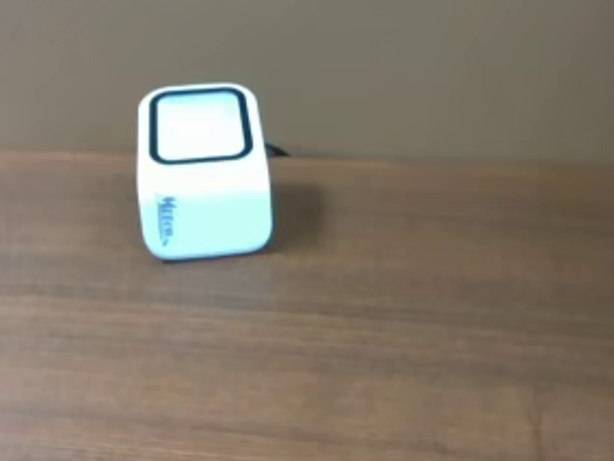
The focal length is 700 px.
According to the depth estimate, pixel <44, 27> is 0.613 m from the camera.
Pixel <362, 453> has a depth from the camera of 0.340 m.
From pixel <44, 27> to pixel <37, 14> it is 0.012 m.
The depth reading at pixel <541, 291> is 0.450 m.
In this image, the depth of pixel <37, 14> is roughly 0.608 m.
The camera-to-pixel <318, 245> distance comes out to 0.506 m.
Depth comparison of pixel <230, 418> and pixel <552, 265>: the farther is pixel <552, 265>.
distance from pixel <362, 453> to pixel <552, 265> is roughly 0.213 m
